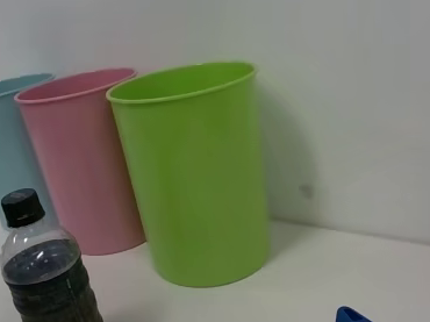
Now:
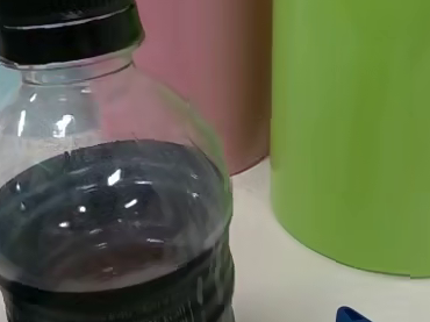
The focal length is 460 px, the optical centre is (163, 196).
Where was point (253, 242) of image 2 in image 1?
[139, 280]
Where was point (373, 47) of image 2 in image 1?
[158, 188]
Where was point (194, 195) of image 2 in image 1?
[62, 255]
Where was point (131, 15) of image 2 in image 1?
[39, 211]
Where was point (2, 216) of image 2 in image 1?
[10, 266]
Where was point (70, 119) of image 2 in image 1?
[26, 239]
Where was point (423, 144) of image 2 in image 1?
[189, 225]
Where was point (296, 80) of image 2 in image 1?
[139, 200]
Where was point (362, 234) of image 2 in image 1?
[181, 268]
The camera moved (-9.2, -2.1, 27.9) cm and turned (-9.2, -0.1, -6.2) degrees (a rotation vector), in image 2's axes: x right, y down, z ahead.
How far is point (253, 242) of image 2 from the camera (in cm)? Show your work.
In image 1: (139, 280)
Lens distortion: small
Corrected for the turn = (139, 280) rotated by (9.2, 0.1, 6.2) degrees = (135, 202)
Disparity in x = 135 − 253 = -118 px
Pixels from centre = 135 − 163 = -28 px
Depth = (focal length × move right − pixels from centre × move ahead) ÷ disparity = (460 × (-9.2) − (-28) × 27.9) ÷ (-118) = (-4232 − (-781.2)) ÷ (-118) = -3450.8 ÷ (-118) = 29.2 cm
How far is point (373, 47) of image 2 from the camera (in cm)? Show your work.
In image 1: (158, 188)
Lens distortion: small
Corrected for the turn = (158, 188) rotated by (9.2, 0.1, 6.2) degrees = (164, 113)
Disparity in x = 164 − 373 = -209 px
Pixels from centre = 164 − 163 = 1 px
Depth = (focal length × move right − pixels from centre × move ahead) ÷ disparity = (460 × (-9.2) − 1 × 27.9) ÷ (-209) = (-4232 − 27.9) ÷ (-209) = -4259.9 ÷ (-209) = 20.4 cm
